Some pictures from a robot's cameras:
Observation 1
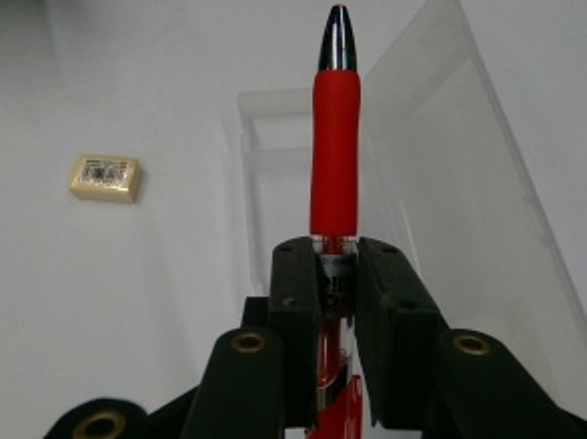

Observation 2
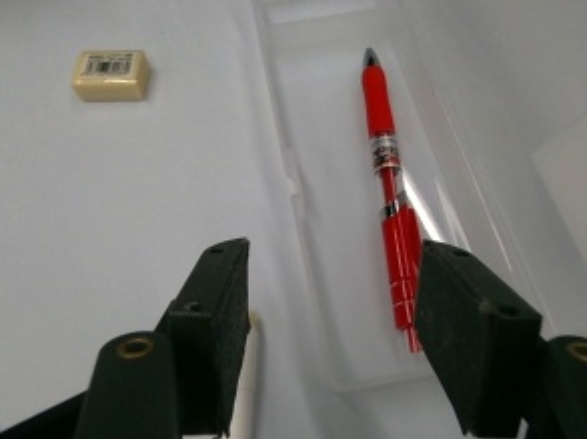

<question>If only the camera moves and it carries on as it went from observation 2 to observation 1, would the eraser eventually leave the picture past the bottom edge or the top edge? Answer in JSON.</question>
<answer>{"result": "the bottom edge"}</answer>
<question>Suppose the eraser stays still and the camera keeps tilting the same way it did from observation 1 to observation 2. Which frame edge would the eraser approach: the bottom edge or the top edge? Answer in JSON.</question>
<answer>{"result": "the top edge"}</answer>
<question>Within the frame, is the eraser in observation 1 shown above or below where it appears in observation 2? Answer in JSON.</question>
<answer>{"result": "below"}</answer>
